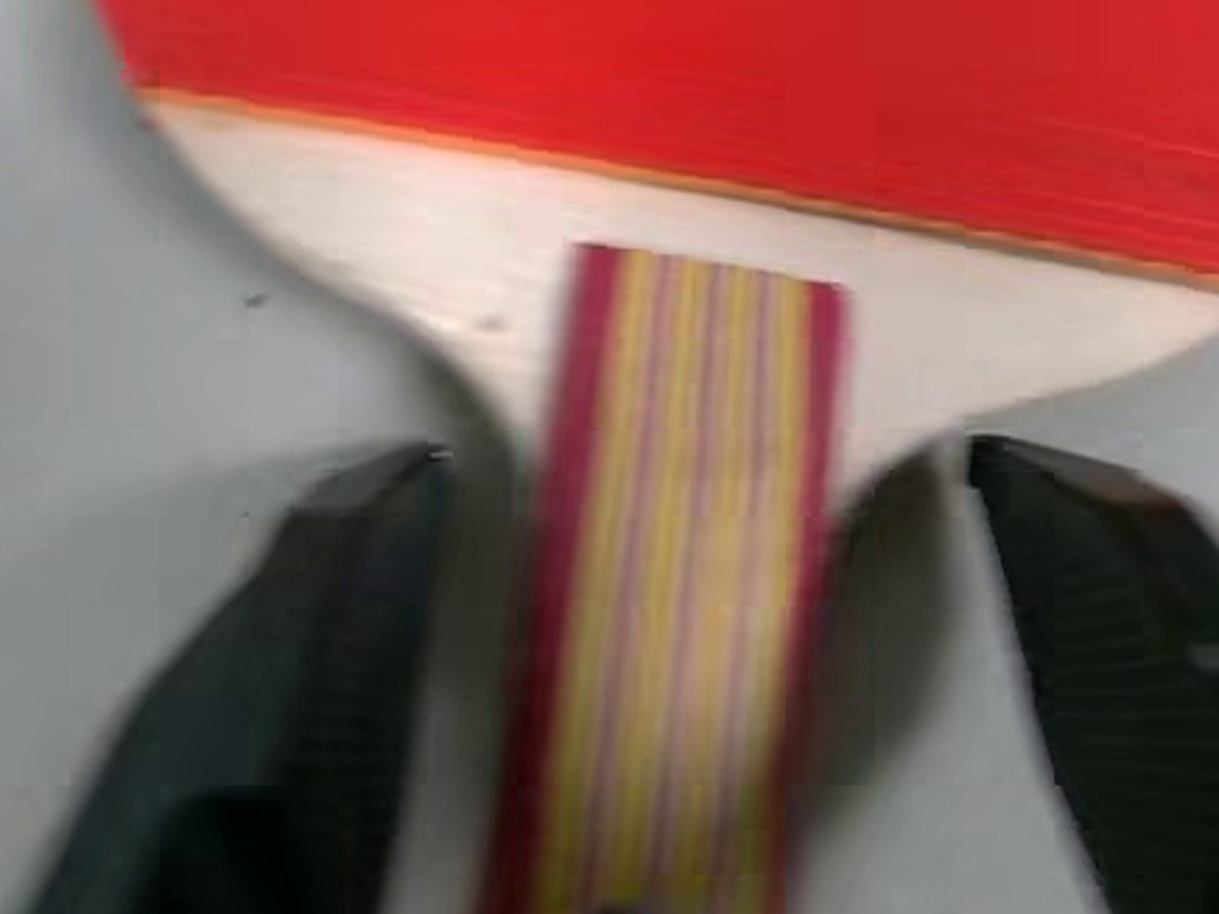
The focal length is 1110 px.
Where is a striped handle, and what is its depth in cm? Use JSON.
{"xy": [675, 554], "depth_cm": 9.1}
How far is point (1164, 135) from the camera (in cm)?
11.0
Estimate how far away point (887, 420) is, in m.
0.100
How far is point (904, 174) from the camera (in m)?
0.107
